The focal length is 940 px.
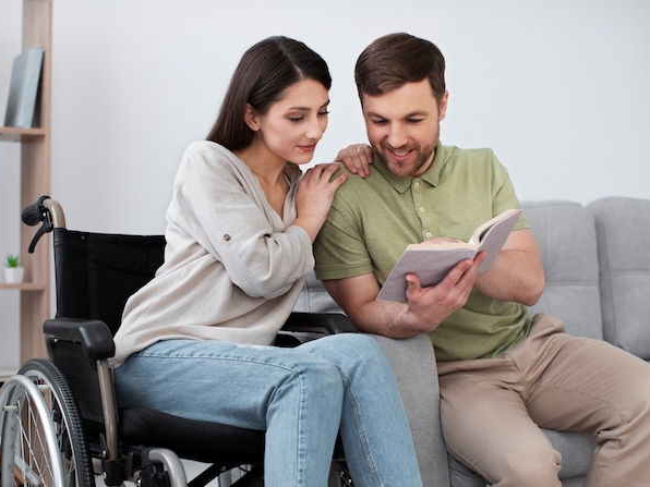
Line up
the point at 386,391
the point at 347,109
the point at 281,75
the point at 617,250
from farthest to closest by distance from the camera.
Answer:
the point at 347,109 > the point at 617,250 > the point at 281,75 > the point at 386,391

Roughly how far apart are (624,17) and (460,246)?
2.62m

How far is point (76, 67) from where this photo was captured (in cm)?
322

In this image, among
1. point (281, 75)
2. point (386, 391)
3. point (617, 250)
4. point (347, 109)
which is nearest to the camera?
point (386, 391)

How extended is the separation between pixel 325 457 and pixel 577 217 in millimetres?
1640

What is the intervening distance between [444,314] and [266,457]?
55 cm

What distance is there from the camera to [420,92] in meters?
2.04

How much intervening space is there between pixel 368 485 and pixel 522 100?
8.28ft

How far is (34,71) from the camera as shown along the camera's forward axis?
2954mm

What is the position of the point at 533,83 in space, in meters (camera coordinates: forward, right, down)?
(3.79, 0.85, -0.65)

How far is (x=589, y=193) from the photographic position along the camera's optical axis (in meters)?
3.84

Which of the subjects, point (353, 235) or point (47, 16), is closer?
point (353, 235)

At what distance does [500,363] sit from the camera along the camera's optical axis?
2039mm

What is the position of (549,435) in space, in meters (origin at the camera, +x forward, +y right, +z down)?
(2.05, 0.49, 0.42)

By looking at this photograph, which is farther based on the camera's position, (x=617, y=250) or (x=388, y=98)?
(x=617, y=250)

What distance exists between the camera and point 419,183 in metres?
2.14

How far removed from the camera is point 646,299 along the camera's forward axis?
2839 millimetres

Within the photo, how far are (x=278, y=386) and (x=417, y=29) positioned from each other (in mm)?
2406

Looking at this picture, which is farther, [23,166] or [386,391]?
[23,166]

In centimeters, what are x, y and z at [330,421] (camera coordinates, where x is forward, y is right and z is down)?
(151, 1, 29)

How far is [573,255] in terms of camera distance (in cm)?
283

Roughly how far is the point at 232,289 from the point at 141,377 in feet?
0.79

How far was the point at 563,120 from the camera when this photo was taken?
150 inches
